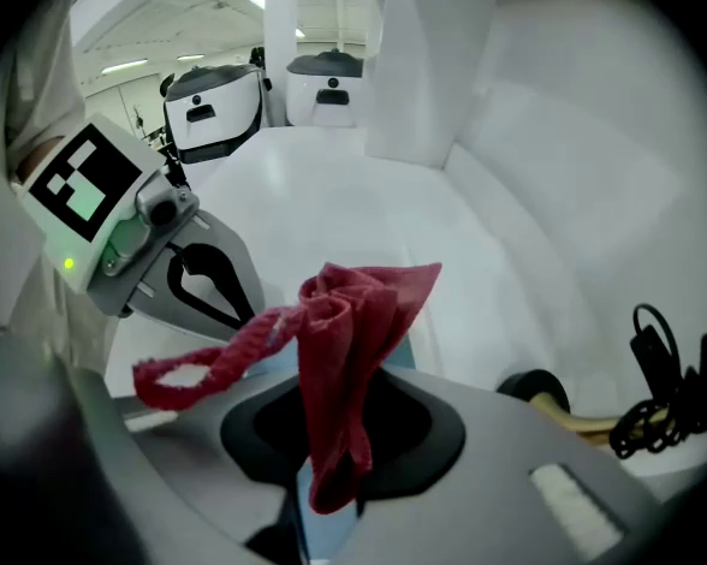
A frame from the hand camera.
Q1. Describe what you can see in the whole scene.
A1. A red cloth with a loop is held at the gripper in the foreground, above a white surface. To the left is another gray gripper device with a black-and-white square marker and a green light. Two white and dark gray machines stand in the background, and a bundled black cable lies on the right.

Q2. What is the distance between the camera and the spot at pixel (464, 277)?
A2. 21.5 cm

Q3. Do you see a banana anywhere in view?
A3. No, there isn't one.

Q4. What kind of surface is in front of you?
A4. It is a smooth white table-like surface.

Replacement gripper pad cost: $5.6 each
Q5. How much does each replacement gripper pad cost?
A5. Each replacement gripper pad costs $5.6.

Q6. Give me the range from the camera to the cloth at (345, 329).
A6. 8.6 cm

